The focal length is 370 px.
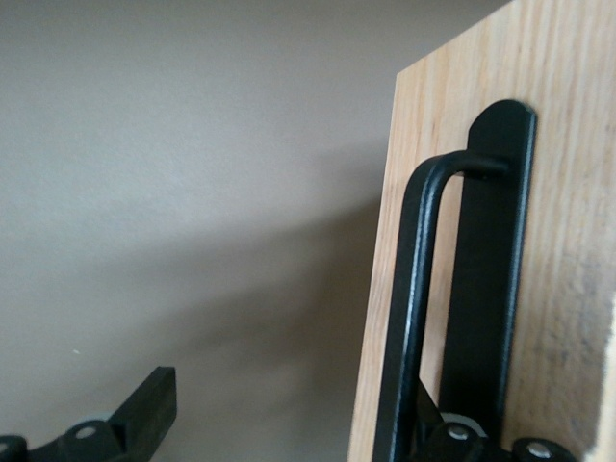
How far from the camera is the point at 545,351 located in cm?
10.7

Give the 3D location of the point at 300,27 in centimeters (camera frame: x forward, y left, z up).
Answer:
(34.5, 0.9, 19.4)

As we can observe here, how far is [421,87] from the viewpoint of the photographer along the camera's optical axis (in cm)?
17.4

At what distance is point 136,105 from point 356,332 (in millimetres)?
293

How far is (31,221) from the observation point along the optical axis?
0.29 meters

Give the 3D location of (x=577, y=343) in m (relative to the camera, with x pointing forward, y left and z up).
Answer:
(0.100, -0.072, -0.029)

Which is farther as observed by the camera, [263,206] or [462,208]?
[263,206]

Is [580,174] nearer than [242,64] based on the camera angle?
Yes

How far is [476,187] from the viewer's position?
0.13 m

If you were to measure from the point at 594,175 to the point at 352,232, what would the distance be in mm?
278

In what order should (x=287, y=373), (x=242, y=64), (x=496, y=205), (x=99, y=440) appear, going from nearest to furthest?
(x=99, y=440)
(x=496, y=205)
(x=242, y=64)
(x=287, y=373)

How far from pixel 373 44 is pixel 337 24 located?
42 mm

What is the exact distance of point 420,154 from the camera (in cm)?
16.9

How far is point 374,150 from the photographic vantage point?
379 millimetres

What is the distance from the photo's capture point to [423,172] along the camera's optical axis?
0.370 ft

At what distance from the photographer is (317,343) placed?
1.216ft

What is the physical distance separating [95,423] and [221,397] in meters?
0.25

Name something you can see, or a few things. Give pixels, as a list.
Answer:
- black wire handle (416, 318)
